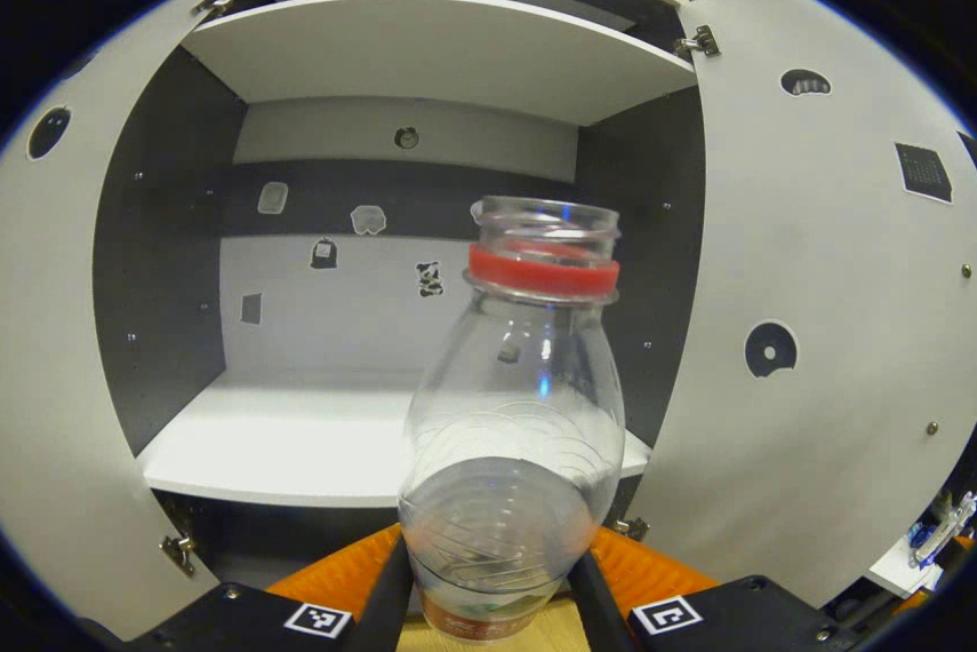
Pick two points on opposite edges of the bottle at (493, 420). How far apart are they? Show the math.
Real span ≈ 5.3 cm
Opposite edges: (408, 413), (623, 431)
Apparent span = √((623 - 408)² + (431 - 413)²) = 216 px
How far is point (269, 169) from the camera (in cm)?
36.4
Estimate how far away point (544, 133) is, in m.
0.456
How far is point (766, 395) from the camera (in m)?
0.200
